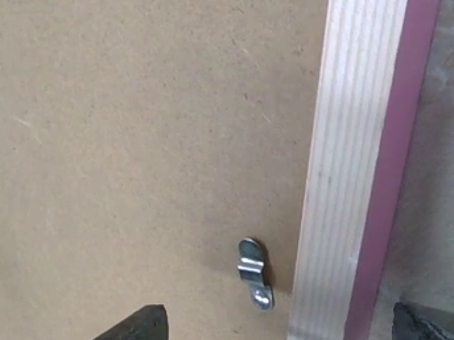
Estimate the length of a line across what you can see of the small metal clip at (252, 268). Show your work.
True span ~ 2.1 cm
Edge pixels: (247, 238), (260, 308)
Span in the image = sqrt((260 - 247)**2 + (308 - 238)**2) = 71 px
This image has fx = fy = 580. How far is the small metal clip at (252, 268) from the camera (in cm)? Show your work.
Distance from the camera = focal length * true span / span in the image = 580 * 2.1 / 71 = 17.2 cm
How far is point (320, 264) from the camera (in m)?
0.140
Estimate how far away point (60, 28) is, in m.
0.161
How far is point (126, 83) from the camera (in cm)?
15.7
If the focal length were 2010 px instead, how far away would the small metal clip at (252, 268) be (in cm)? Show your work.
Distance from the camera = focal length * true span / span in the image = 2010 * 2.1 / 71 = 59.5 cm
